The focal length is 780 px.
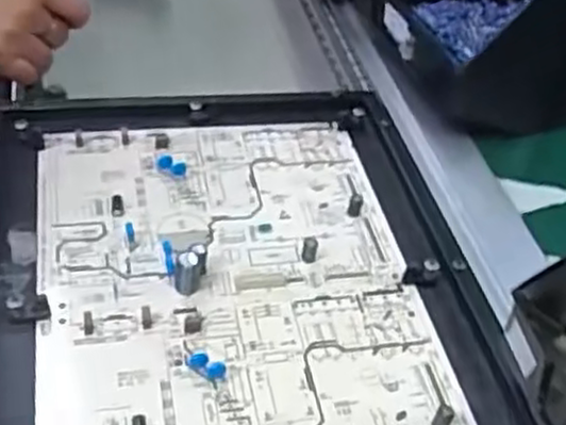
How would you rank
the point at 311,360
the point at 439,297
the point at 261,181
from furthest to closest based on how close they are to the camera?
the point at 261,181
the point at 439,297
the point at 311,360

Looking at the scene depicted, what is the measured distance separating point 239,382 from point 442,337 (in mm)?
113

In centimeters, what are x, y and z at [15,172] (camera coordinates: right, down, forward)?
(-15.7, -2.4, 45.7)

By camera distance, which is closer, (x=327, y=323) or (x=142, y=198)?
(x=327, y=323)

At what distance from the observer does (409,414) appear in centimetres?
37.3

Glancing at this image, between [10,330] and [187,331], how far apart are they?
0.086 meters

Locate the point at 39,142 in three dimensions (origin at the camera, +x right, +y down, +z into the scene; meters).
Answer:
(-0.150, -0.043, 0.479)

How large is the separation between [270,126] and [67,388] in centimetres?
23.5

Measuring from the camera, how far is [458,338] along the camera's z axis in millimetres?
415

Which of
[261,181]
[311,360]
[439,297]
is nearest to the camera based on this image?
[311,360]

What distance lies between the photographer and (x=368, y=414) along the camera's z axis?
1.217 ft

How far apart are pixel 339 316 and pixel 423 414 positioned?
0.068 meters

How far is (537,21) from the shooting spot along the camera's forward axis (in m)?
0.461

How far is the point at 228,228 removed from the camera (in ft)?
1.479

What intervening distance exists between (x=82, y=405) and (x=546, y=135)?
1.174ft

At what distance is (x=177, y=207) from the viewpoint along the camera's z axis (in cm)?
45.9

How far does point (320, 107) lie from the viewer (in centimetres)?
54.3

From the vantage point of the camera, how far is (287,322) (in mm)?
406

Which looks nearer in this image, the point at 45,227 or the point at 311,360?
the point at 311,360

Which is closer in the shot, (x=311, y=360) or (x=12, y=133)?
(x=311, y=360)

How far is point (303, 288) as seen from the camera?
42.4 centimetres

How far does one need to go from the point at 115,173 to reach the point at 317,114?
149mm

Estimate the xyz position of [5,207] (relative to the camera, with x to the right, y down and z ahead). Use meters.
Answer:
(-0.156, -0.003, 0.438)
